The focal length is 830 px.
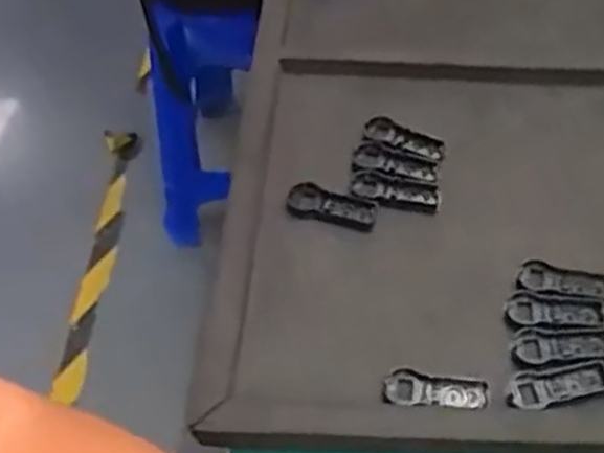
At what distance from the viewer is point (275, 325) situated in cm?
45.3

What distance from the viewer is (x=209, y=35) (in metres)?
1.072

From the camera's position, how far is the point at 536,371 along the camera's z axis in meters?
0.428

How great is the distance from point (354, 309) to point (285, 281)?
0.142 feet

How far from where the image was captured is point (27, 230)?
1889mm

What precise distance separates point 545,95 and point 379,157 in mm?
131

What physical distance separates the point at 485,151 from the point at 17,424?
12.55 inches

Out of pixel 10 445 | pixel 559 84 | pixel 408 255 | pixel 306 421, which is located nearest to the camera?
pixel 10 445

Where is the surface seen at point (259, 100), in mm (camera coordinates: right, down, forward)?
(-27, -80, 530)

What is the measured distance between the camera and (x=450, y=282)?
457mm

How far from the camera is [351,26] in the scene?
60.7 cm

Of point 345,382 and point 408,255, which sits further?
point 408,255

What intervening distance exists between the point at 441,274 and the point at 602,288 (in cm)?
9.2

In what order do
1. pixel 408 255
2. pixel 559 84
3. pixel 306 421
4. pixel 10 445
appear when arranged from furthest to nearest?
1. pixel 559 84
2. pixel 408 255
3. pixel 306 421
4. pixel 10 445

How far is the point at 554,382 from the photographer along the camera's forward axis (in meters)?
0.425

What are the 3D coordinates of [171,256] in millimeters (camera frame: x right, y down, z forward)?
(-237, 56, 1535)

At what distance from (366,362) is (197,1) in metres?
0.829

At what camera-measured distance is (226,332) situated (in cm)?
45.2

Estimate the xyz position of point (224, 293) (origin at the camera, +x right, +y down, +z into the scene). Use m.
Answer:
(-0.043, 0.037, 0.466)

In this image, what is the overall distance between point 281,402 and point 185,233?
1083mm

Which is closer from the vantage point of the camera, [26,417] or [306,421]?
[26,417]

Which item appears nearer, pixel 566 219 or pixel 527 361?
pixel 527 361

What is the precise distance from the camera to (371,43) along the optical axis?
1.938 ft
